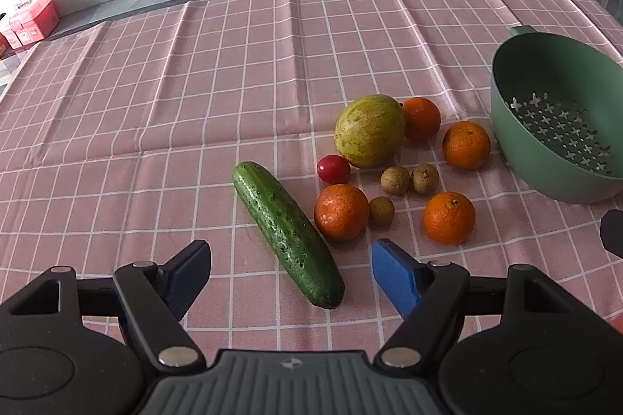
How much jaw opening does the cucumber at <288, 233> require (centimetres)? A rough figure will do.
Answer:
Approx. 4 cm
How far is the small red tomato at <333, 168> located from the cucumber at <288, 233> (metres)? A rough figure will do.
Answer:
Approx. 0.08 m
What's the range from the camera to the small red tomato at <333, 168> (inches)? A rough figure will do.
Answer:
Approx. 13 in
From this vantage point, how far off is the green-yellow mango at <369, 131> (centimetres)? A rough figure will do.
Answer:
Approx. 30 cm
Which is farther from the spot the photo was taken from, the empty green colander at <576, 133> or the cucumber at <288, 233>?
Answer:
The empty green colander
